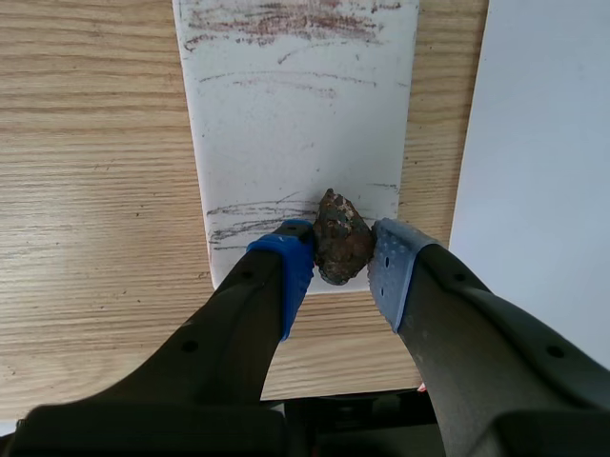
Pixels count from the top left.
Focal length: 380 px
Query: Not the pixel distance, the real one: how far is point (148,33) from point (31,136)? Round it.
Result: 5cm
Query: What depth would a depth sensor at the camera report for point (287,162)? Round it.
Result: 10cm
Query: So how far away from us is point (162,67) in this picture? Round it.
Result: 10cm
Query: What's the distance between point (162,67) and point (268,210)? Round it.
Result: 5cm
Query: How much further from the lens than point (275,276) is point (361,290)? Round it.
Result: 5cm
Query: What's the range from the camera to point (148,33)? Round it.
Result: 10cm
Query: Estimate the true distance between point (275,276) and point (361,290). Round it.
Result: 6cm
